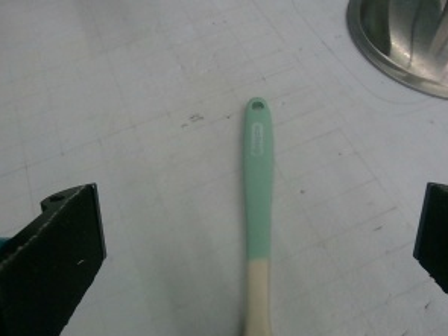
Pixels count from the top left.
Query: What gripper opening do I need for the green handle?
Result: 1.6cm
